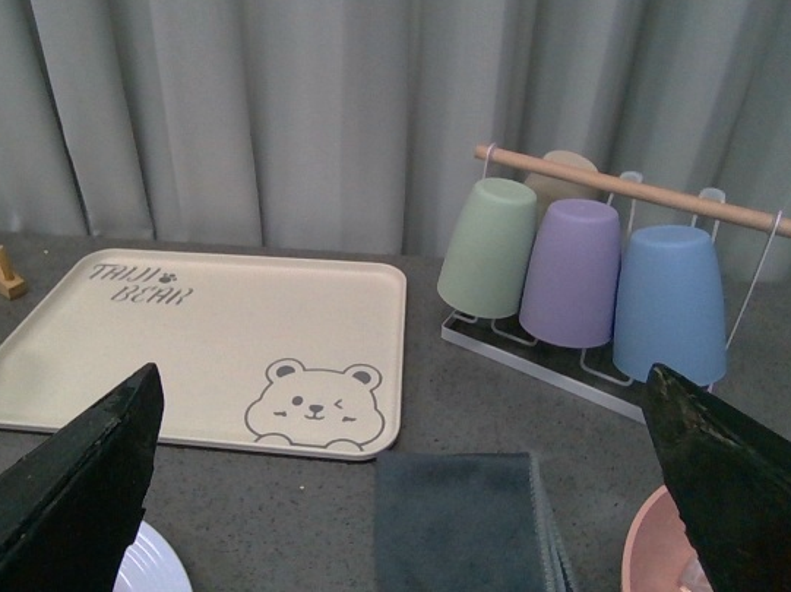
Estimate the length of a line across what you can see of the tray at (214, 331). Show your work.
True size ≈ 38.1 cm
Opposite edges: (6, 339), (403, 363)
Apparent size = sqrt((403 - 6)^2 + (363 - 339)^2) = 398 px
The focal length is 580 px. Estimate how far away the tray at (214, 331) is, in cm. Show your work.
Depth = focal length * true size / apparent size = 580 * 38.1 / 398 = 55.5 cm
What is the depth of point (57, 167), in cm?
70.4
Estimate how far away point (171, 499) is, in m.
0.413
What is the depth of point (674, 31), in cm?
58.2
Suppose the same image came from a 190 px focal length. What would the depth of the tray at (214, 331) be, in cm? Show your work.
Depth = focal length * true size / apparent size = 190 * 38.1 / 398 = 18.2 cm
